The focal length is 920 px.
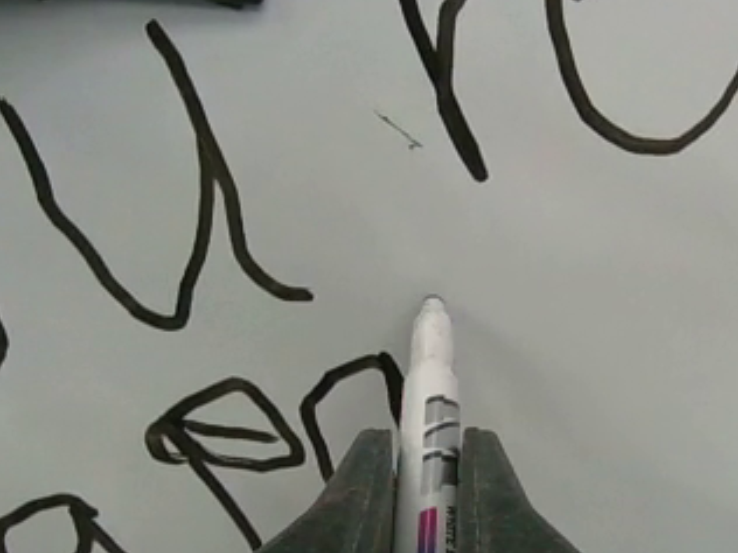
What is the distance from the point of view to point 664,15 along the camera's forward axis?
0.561ft

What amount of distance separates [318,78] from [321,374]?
0.06 metres

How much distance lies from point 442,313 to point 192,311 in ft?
0.17

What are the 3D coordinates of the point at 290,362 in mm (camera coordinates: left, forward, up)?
(16, 197, -18)

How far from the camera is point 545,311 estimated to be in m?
0.20

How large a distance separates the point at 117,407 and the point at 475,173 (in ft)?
0.29

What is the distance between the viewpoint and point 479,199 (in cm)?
18.4

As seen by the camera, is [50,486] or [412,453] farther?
[50,486]

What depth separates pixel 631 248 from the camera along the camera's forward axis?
0.623 ft

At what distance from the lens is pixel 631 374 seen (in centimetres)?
20.2

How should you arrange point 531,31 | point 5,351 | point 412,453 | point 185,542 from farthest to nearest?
point 185,542, point 5,351, point 531,31, point 412,453

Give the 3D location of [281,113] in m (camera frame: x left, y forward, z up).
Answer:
(0.016, 0.175, 0.030)

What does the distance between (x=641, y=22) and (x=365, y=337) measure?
8.4 cm

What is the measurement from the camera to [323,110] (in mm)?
176

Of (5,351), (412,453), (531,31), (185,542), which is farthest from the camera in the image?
(185,542)

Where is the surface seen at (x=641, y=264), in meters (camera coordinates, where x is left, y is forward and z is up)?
(-0.058, 0.191, 0.003)

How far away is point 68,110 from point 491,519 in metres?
0.11

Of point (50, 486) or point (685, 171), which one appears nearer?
point (685, 171)

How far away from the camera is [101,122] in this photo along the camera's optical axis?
0.17 metres

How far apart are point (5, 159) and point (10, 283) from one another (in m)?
0.03

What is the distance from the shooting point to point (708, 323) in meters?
0.20

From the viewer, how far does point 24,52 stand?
16.9 centimetres
